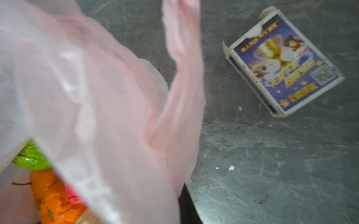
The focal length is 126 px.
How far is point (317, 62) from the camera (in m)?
0.121
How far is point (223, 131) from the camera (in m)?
0.158
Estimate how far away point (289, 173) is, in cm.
13.8
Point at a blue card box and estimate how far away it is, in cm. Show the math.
Location: (281, 63)
Endpoints: (252, 27), (311, 100)
Size in pixels = √((311 − 252)² + (100 − 27)²) = 94 px
Real size ≈ 9.1 cm
Depth = focal length × real size ÷ size in pixels = 126 × 9.1 ÷ 94 = 12.2 cm
